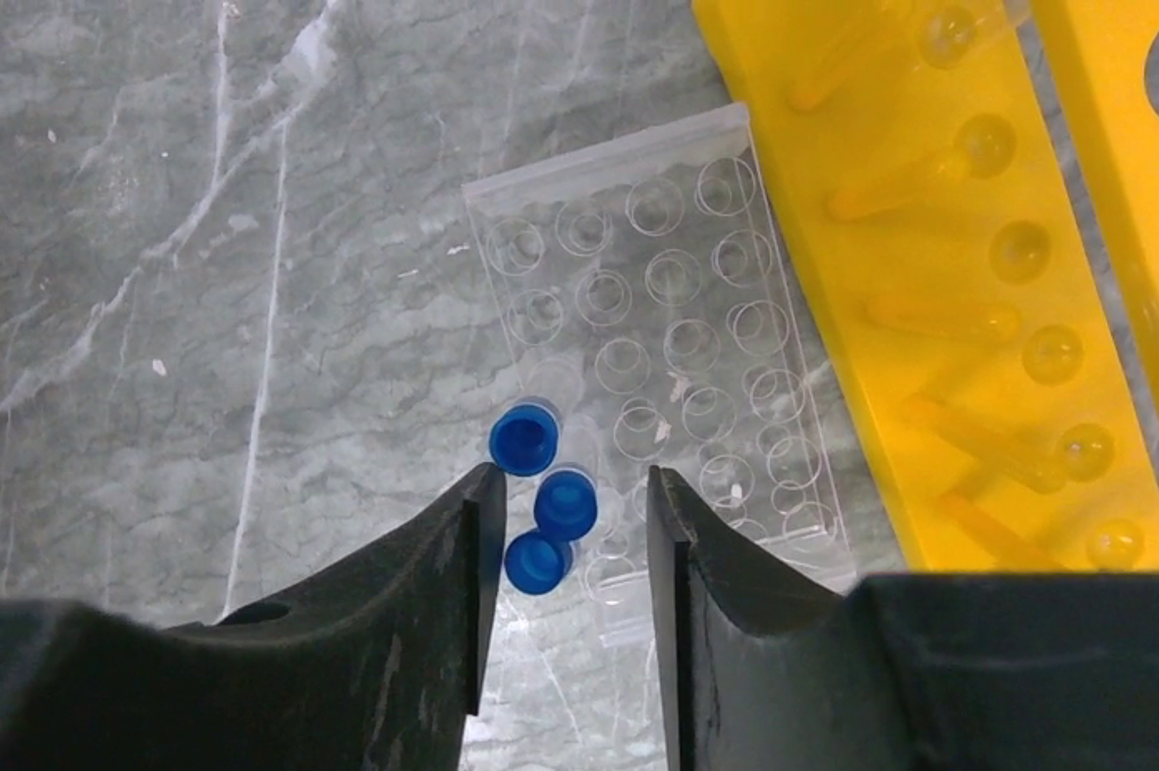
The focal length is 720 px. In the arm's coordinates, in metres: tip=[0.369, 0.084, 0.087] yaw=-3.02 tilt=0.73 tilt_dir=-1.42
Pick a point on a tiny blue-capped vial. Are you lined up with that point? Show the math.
Tiny blue-capped vial: at (539, 560)
Where the gripper would land, going straight down: (575, 485)
Offset right in the picture ≈ -0.007 m
Offset up in the picture ≈ -0.013 m
Picture right, in the arm's axes = (cos(yaw), sin(yaw)) = (cos(-3.02), sin(-3.02)) = (-0.993, -0.121)
Picture up, in the arm's axes = (-sin(yaw), cos(yaw)) = (0.121, -0.993)
Move = offset right × picture right + offset up × picture up = -0.007 × (-0.993, -0.121) + (-0.013) × (0.121, -0.993) = (0.005, 0.014) m
New position = tip + move = (0.369, 0.084) + (0.005, 0.014) = (0.374, 0.098) m
Distance to move = √(0.005² + 0.014²) = 0.015 m
Lined up (within 0.02 m)? 0.015 < 0.02, so yes
